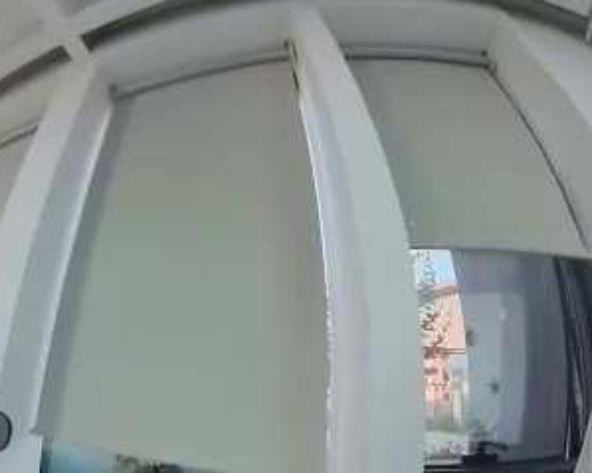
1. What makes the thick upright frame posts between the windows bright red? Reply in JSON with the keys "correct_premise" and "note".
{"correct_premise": false, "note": "The upright posts between the windows are white, not bright red."}
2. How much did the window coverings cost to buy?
I can't tell what they cost from a photo.
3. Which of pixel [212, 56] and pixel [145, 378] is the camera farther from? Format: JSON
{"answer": "pixel [212, 56]"}
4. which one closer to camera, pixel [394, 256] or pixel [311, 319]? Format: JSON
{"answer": "pixel [394, 256]"}
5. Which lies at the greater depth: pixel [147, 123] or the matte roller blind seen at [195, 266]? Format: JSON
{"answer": "pixel [147, 123]"}
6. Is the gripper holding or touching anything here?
Nothing that can be seen
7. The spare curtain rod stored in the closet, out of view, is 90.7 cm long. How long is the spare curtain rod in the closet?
The spare curtain rod is 90.7 cm long.
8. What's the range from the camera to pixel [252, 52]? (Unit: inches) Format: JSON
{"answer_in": 46.9}
